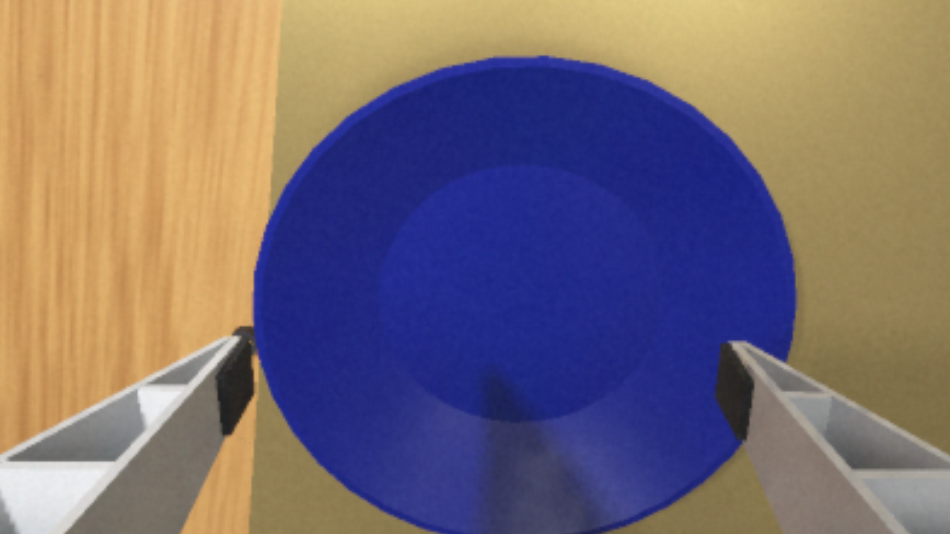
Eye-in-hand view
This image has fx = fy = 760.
**Question:** How far to go forward till I'm level with the plate seen at (518,298)?
A: 2cm
B: 12cm
C: 5cm
**Answer:** B

**Question:** Looking at the gripper, is the plate seen at (518,298) off to its left or its right?
A: right
B: left
**Answer:** A

**Question:** Going 20cm along the direction the fingers point: short of the spot at pixel (588,122) still?
A: Yes
B: No
**Answer:** B

**Question:** What's the planar correction from the current tool axis to the spot at pixel (588,122)?
A: right 3cm / up 3cm
B: left 3cm / up 3cm
C: left 3cm / down 3cm
D: right 3cm / down 3cm
**Answer:** A

